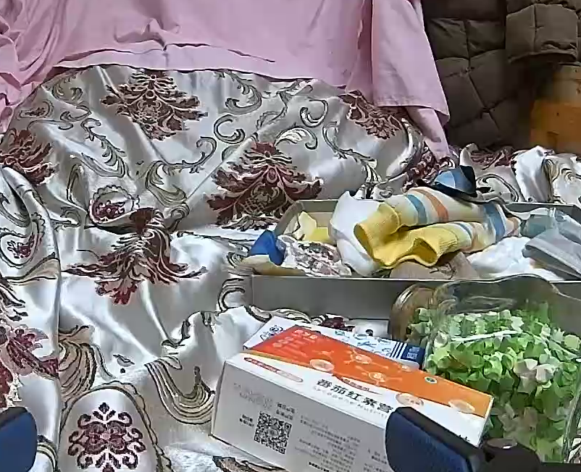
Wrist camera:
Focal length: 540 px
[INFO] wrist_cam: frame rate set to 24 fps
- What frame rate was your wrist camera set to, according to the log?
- 24 fps
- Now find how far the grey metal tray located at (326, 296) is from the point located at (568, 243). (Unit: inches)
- 8.9 inches.
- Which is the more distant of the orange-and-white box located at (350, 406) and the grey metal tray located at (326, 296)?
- The grey metal tray.
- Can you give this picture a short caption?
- Boxes and a jar on patterned fabric
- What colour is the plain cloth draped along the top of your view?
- Pink
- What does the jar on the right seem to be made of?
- It seems to be made of clear glass or plastic.
